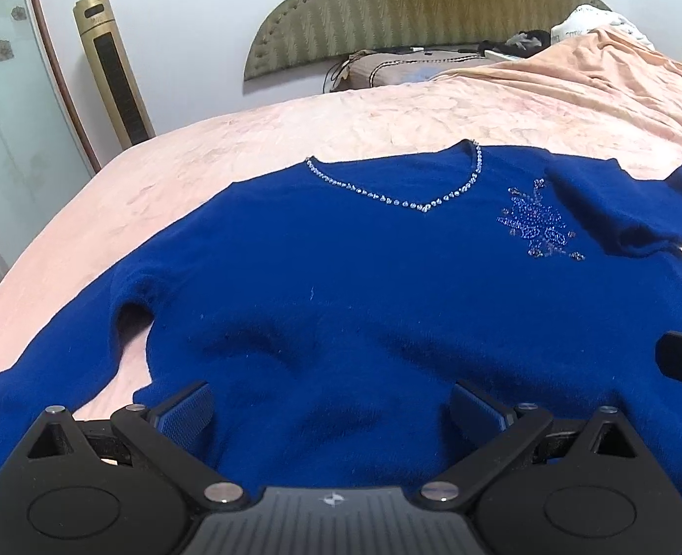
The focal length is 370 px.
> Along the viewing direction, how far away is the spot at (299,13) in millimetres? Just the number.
1140
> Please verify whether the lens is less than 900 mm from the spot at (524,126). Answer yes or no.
yes
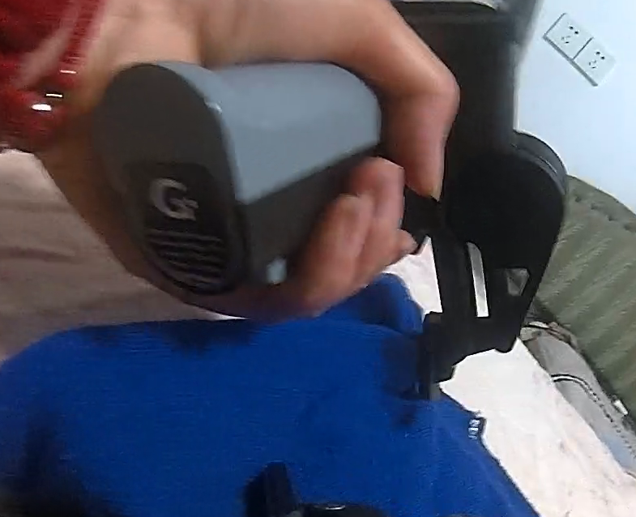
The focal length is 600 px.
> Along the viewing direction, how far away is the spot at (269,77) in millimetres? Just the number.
118
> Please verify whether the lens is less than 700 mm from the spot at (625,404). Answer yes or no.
no
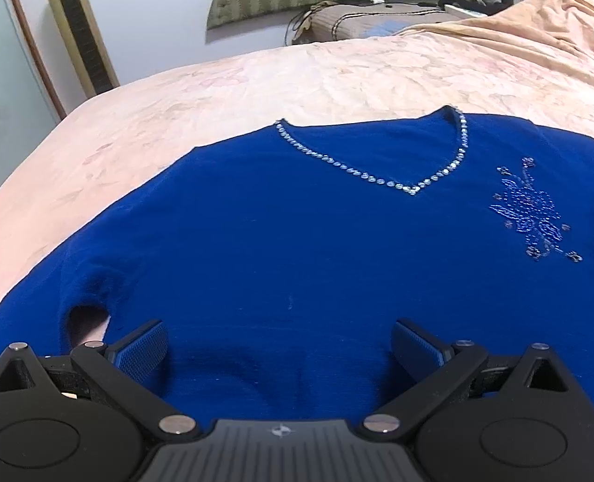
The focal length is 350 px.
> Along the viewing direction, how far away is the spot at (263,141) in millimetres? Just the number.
315
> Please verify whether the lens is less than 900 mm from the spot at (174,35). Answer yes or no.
no
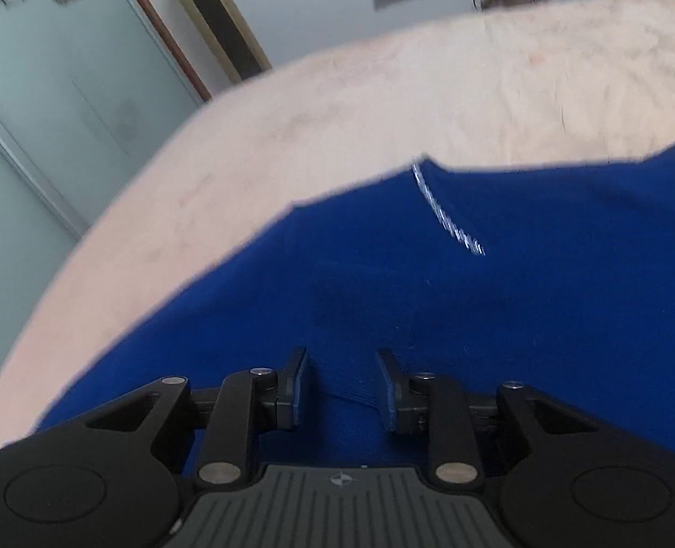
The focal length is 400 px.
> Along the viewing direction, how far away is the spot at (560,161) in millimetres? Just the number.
215
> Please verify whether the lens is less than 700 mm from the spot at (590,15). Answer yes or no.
yes
